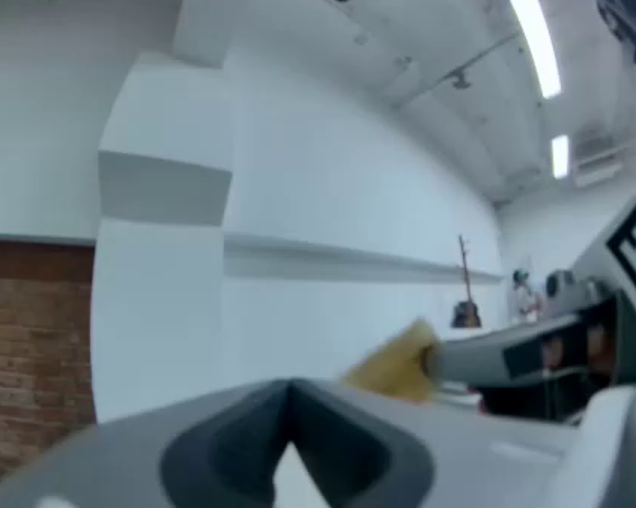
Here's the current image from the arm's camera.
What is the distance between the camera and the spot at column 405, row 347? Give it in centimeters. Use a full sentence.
The distance from the camera to the spot at column 405, row 347 is 15.2 centimeters.

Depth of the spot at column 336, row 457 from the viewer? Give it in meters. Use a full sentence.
Seen from the camera, the spot at column 336, row 457 lies at a depth of 0.072 meters.

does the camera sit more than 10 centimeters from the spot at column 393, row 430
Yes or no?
No.

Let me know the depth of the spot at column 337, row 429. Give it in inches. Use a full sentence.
The distance between the lens and the spot at column 337, row 429 is 2.9 inches.

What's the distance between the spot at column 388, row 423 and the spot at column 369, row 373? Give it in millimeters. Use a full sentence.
The distance of the spot at column 388, row 423 from the spot at column 369, row 373 is about 107 millimeters.

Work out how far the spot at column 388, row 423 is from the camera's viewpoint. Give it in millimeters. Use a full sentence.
The spot at column 388, row 423 sits 64 millimeters from the camera.

